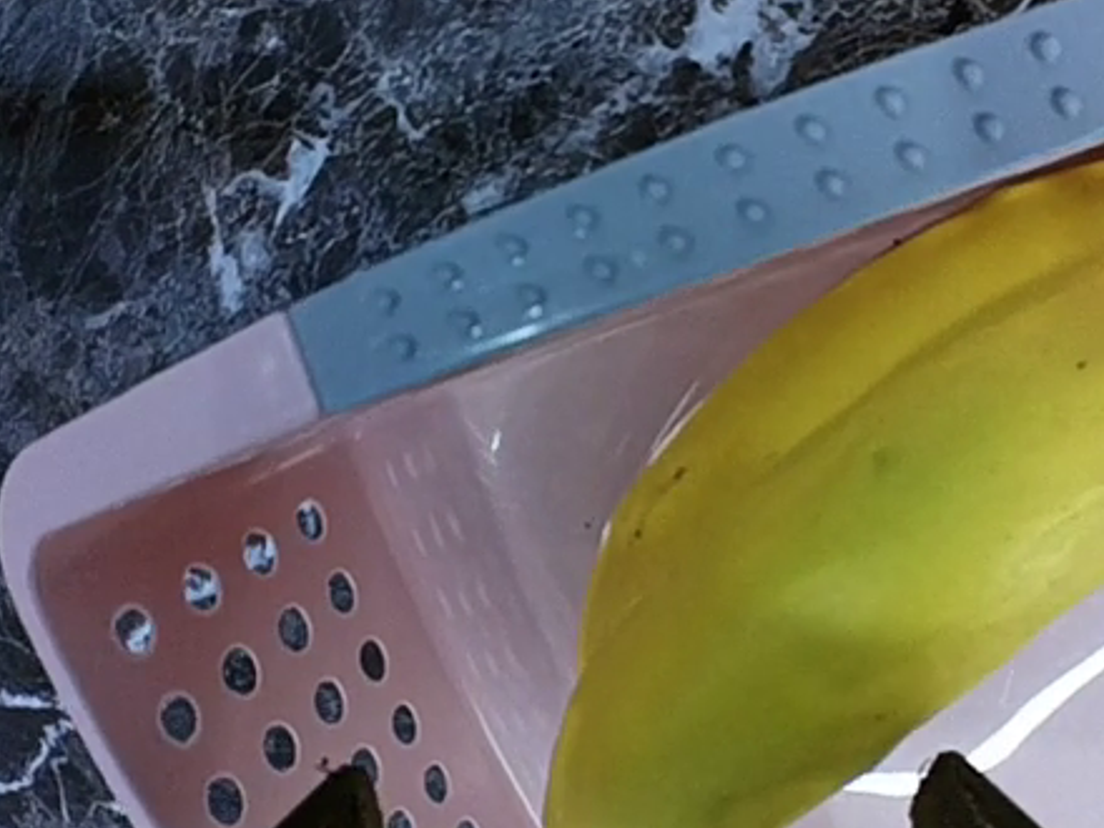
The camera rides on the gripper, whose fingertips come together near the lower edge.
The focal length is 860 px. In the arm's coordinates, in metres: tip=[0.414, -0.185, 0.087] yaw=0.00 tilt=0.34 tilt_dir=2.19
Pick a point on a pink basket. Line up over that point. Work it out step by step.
Pink basket: at (277, 580)
Spot straight below the gripper: (651, 808)
Offset right in the picture ~ -0.072 m
Offset up in the picture ~ 0.010 m
Picture right, in the arm's axes = (cos(yaw), sin(yaw)) = (cos(0.00), sin(0.00)) = (1.000, 0.000)
Picture up, in the arm's axes = (-sin(yaw), cos(yaw)) = (0.000, 1.000)
Move = offset right * picture right + offset up * picture up = -0.072 * (1.000, 0.000) + 0.010 * (0.000, 1.000) = (-0.072, 0.010) m
Target = tip + move = (0.414, -0.185) + (-0.072, 0.010) = (0.342, -0.175) m
Length of the move = sqrt((-0.072)**2 + 0.010**2) = 0.073 m
Lined up before moving (within 0.02 m)? 0.073 >= 0.02, so no
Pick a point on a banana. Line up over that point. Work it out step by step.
Banana: at (849, 543)
Spot straight below the gripper: (651, 808)
Offset right in the picture ~ 0.020 m
Offset up in the picture ~ 0.036 m
Picture right, in the arm's axes = (cos(yaw), sin(yaw)) = (cos(0.00), sin(0.00)) = (1.000, 0.000)
Picture up, in the arm's axes = (-sin(yaw), cos(yaw)) = (0.000, 1.000)
Move = offset right * picture right + offset up * picture up = 0.020 * (1.000, 0.000) + 0.036 * (0.000, 1.000) = (0.020, 0.036) m
Target = tip + move = (0.414, -0.185) + (0.020, 0.036) = (0.434, -0.149) m
Length of the move = sqrt(0.020**2 + 0.036**2) = 0.041 m
Lined up before moving (within 0.02 m)? 0.041 >= 0.02, so no
